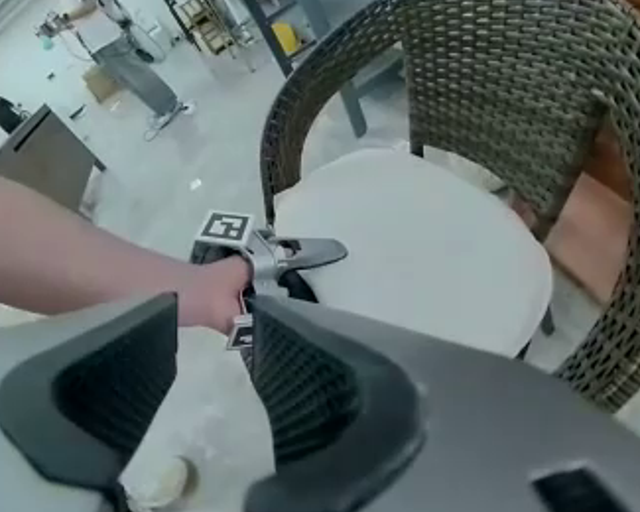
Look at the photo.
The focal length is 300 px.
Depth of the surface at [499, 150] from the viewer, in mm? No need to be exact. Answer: 378 mm
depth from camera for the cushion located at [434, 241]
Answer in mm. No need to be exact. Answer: 432 mm
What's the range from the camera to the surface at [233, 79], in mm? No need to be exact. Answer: 1982 mm
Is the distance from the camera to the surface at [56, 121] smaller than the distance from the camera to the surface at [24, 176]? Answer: no
